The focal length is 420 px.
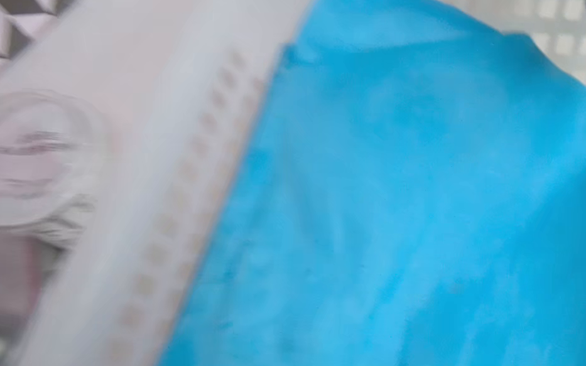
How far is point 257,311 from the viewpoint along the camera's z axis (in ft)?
0.53

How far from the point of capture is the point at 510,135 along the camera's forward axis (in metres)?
0.17

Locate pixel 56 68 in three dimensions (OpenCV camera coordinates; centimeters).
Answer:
(-17.0, -7.6, 36.6)

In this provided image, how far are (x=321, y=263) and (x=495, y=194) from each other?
78 mm

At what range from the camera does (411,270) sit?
161mm

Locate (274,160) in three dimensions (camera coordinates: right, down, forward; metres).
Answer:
(-0.006, -0.008, 0.182)

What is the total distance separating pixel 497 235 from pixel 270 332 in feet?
0.32

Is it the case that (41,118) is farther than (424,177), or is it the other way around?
(41,118)

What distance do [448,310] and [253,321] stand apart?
0.248 ft

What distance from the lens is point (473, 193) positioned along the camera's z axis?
6.58 inches

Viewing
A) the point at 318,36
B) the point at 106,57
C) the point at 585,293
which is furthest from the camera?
the point at 106,57

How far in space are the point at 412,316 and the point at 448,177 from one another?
0.185 ft

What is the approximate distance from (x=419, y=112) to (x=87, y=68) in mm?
273

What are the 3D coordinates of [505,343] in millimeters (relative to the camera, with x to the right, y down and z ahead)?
(82, 58, 146)

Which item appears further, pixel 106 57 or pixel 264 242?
pixel 106 57

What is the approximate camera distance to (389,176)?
0.564 feet

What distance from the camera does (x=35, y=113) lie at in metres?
0.21

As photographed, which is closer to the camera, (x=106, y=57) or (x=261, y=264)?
(x=261, y=264)

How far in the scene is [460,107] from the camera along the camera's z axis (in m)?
0.18

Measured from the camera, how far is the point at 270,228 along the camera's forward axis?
0.17m

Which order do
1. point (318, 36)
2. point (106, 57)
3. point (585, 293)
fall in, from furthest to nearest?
point (106, 57) > point (318, 36) > point (585, 293)

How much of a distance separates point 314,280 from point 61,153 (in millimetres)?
121

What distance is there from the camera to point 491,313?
151 mm
